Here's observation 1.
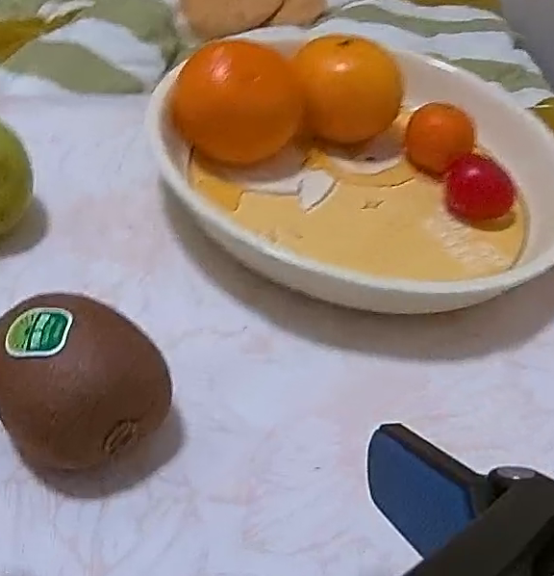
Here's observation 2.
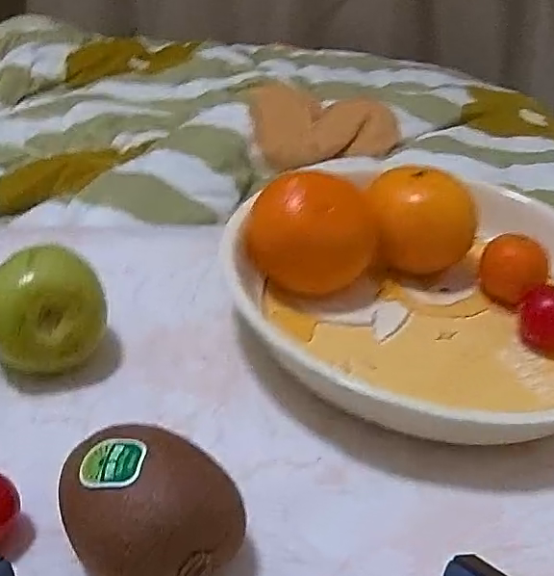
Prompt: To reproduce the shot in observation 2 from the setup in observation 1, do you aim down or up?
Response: Up.

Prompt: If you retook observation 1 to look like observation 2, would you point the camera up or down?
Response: Up.

